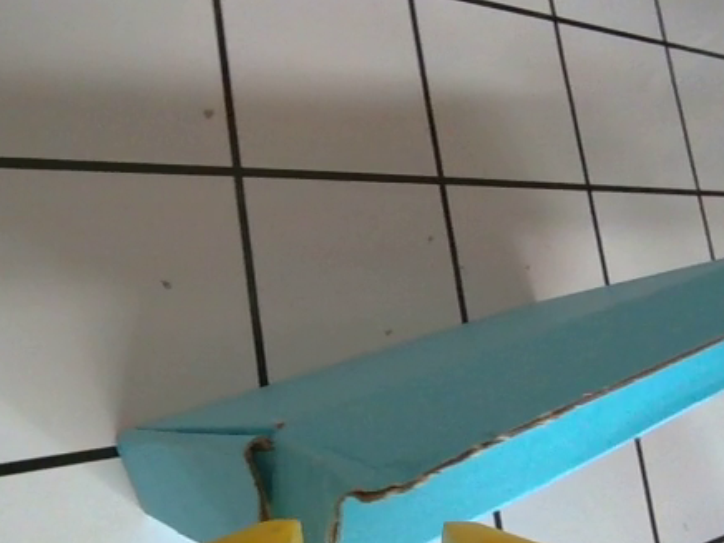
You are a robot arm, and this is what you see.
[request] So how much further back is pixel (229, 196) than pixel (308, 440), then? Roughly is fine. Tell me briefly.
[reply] Pixel (229, 196) is farther by 0.14 meters.
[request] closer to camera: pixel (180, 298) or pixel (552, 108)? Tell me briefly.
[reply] It's pixel (180, 298).
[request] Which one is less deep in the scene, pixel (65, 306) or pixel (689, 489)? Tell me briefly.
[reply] Closer: pixel (65, 306)
